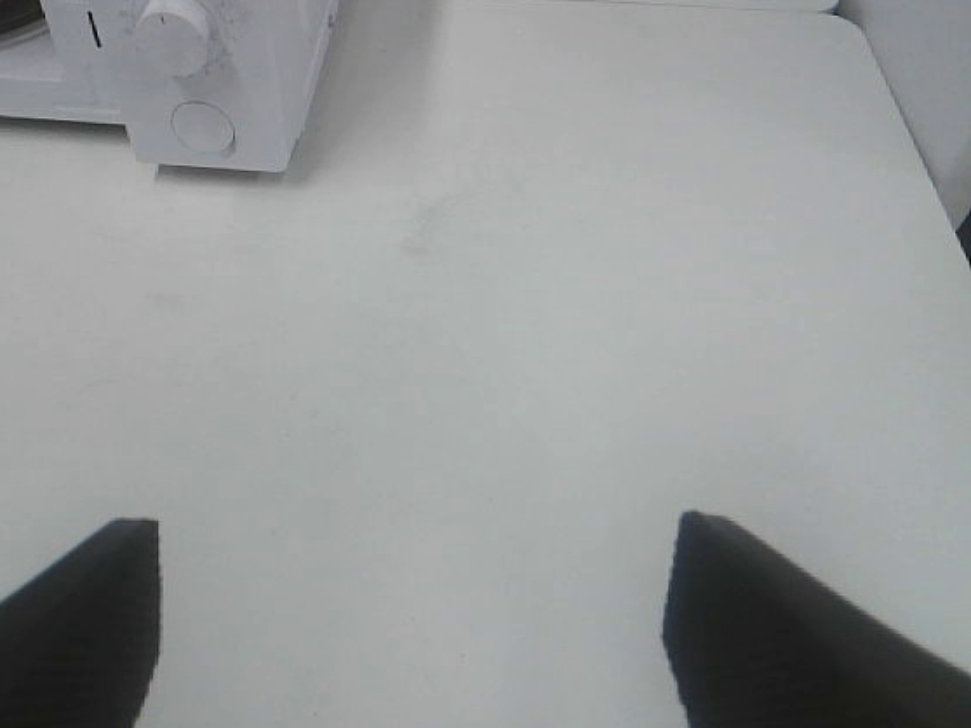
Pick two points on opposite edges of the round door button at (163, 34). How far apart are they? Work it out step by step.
Actual size: about 3.7 cm
Endpoints: (134, 34), (209, 34)
Size in the image = 209 - 134 = 75 px
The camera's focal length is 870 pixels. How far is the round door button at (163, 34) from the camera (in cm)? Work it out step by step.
Distance from the camera = focal length * actual size / size in the image = 870 * 3.7 / 75 = 42.9 cm
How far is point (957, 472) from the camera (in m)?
0.39
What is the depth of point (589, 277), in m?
0.47
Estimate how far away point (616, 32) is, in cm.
61.7
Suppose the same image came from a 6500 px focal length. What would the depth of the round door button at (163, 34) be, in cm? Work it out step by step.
Distance from the camera = focal length * actual size / size in the image = 6500 * 3.7 / 75 = 320.7 cm
